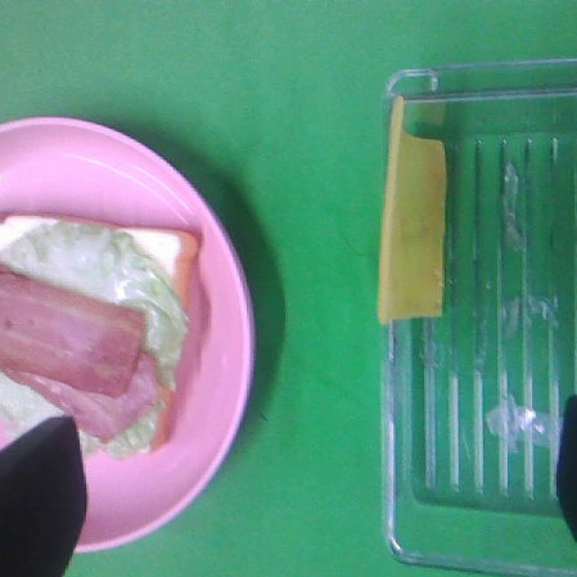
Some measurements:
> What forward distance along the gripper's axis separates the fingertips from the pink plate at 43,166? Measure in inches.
Approx. 9.4 in.
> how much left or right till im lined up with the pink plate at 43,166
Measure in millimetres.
Roughly 134 mm left.
